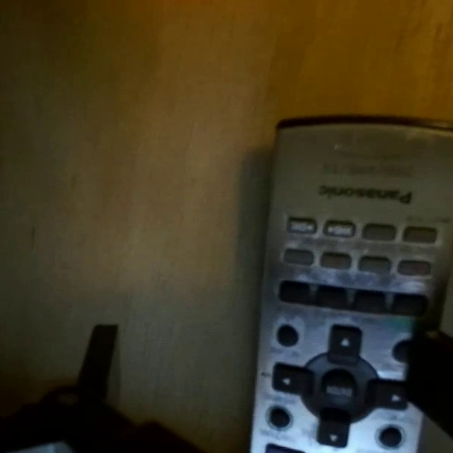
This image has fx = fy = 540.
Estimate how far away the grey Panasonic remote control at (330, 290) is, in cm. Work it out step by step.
Actual size ~ 4.8 cm
Opposite edges: (262, 284), (441, 300)
Size in the image = sqrt((441 - 262)**2 + (300 - 284)**2) = 180 px
Distance = focal length * actual size / size in the image = 540 * 4.8 / 180 = 14.4 cm
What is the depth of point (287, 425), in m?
0.166
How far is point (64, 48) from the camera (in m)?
0.194
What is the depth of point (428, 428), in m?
0.175
